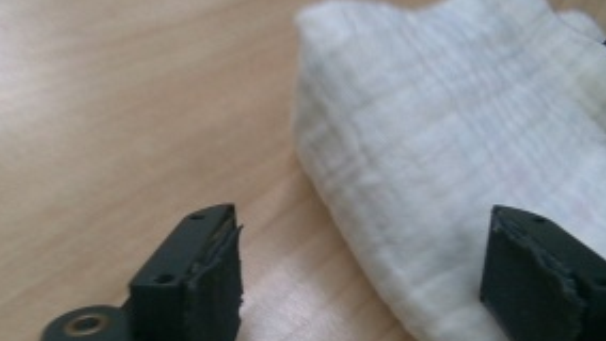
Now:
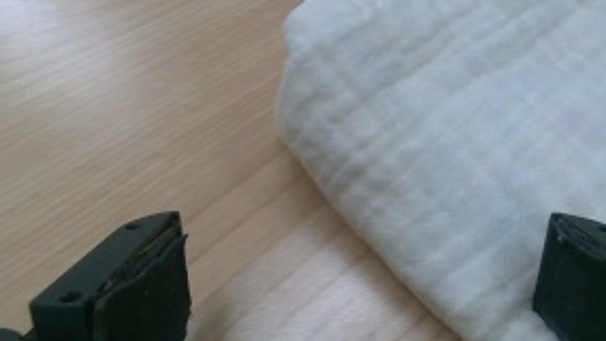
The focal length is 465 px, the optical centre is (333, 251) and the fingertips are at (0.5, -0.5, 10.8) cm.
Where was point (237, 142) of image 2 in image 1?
[200, 196]
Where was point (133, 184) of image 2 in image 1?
[94, 232]
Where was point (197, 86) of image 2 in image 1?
[160, 139]
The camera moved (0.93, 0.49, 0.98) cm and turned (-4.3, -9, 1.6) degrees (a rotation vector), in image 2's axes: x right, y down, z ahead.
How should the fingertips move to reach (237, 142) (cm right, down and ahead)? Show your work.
Match in image 1: (200, 196)
Lens distortion: small
Without the rotation = (200, 196) rotated by (4.3, 9, -1.6) degrees = (273, 165)
Disparity in x = 273 − 237 = 36 px
Pixels from centre = 273 − 333 = -60 px
Depth = (focal length × move right − pixels from centre × move ahead) ÷ disparity = (465 × 0.93 − (-60) × 0.98) ÷ 36 = (432.45 − (-58.8)) ÷ 36 = 491.25 ÷ 36 = 13.6 cm
Right of the camera = (x − centre x) × depth ÷ focal length = (237 − 333) × 13.6 ÷ 465 = -2.8 cm
Down from the camera = (y − centre y) × depth ÷ focal length = (142 − 251) × 13.6 ÷ 465 = -3.2 cm
From the fingertips = (right, down, depth) − fingertips = (-2.8, -3.2, 13.6) − (0.5, -0.5, 10.8) = (-3.3, -2.7, 2.8) cm
Between the fingers? no
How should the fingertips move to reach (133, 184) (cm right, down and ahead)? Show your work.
Match in image 1: (94, 232)
Lens distortion: small
Without the rotation = (94, 232) rotated by (4.3, 9, -1.6) degrees = (178, 204)
Disparity in x = 178 − 133 = 45 px
Pixels from centre = 178 − 333 = -155 px
Depth = (focal length × move right − pixels from centre × move ahead) ÷ disparity = (465 × 0.93 − (-155) × 0.98) ÷ 45 = (432.45 − (-151.9)) ÷ 45 = 584.35 ÷ 45 = 13.0 cm
Right of the camera = (x − centre x) × depth ÷ focal length = (133 − 333) × 13.0 ÷ 465 = -5.6 cm
Down from the camera = (y − centre y) × depth ÷ focal length = (184 − 251) × 13.0 ÷ 465 = -1.9 cm
From the fingertips = (right, down, depth) − fingertips = (-5.6, -1.9, 13.0) − (0.5, -0.5, 10.8) = (-6.1, -1.4, 2.2) cm
Between the fingers? no
